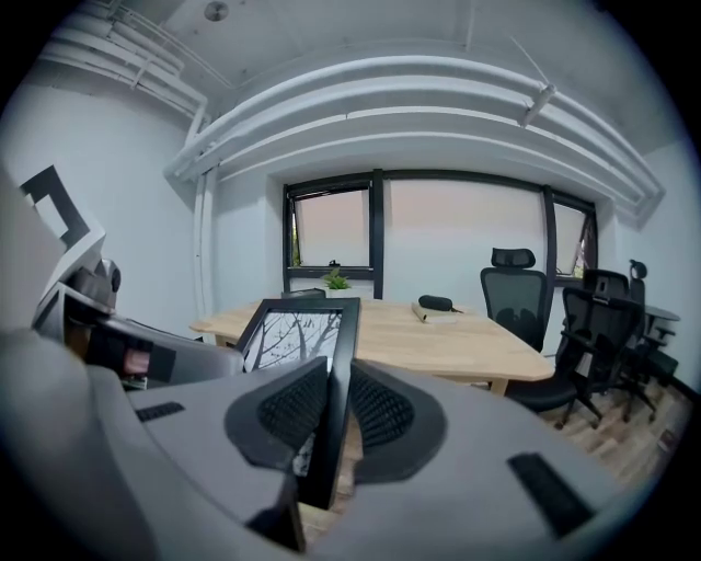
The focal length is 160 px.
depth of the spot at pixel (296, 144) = 106.8 centimeters
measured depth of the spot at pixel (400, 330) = 59.2 centimeters
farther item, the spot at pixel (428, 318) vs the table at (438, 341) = the spot at pixel (428, 318)
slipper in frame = false
